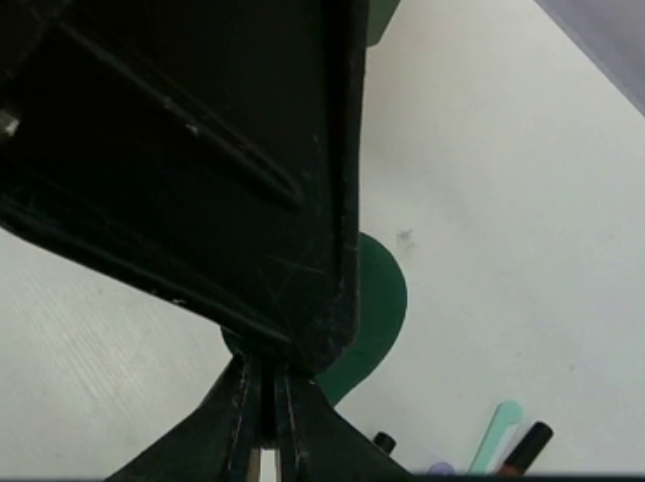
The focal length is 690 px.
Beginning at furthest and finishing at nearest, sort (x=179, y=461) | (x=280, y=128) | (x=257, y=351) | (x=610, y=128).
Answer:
(x=610, y=128) > (x=257, y=351) > (x=280, y=128) > (x=179, y=461)

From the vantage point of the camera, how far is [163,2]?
9.2 centimetres

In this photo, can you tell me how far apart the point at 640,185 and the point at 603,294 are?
0.356ft

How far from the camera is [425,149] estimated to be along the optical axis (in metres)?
0.52

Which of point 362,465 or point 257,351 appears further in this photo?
point 257,351

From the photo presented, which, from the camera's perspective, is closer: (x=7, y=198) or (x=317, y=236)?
(x=7, y=198)

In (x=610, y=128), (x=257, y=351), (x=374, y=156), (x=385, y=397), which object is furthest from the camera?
(x=610, y=128)

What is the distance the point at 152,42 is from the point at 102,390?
332 mm

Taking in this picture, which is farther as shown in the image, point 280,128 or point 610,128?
point 610,128

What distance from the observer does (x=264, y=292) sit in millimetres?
118

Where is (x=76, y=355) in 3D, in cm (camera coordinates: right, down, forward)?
(-14.5, 6.7, 39.2)

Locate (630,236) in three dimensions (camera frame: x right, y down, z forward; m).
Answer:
(0.229, -0.003, 0.533)

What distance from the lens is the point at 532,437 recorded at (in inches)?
17.06

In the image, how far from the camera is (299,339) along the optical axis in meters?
0.13

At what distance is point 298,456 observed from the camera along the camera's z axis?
0.285ft

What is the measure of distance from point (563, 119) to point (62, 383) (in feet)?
1.40

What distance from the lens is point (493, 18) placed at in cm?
60.2

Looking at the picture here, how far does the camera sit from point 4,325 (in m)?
0.39

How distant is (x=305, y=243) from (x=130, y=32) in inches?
1.79

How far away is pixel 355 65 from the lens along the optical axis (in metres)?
0.11

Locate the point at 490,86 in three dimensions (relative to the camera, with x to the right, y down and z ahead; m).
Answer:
(0.133, -0.123, 0.566)

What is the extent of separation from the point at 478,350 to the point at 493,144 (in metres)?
0.17
